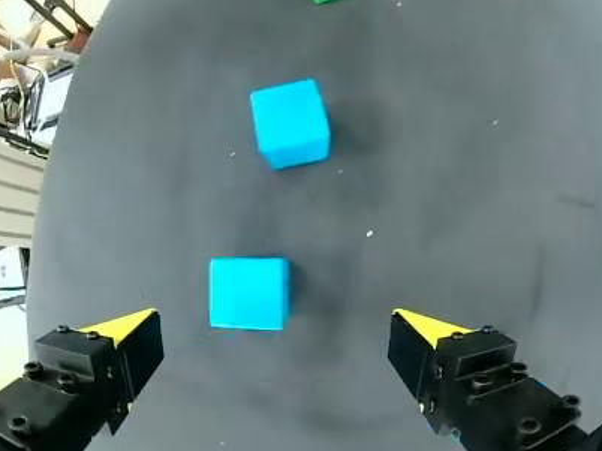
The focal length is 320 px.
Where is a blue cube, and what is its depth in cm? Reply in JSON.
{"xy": [249, 292], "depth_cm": 12.2}
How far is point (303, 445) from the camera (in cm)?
13.6
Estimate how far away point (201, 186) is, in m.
0.164
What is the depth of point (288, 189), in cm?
15.8
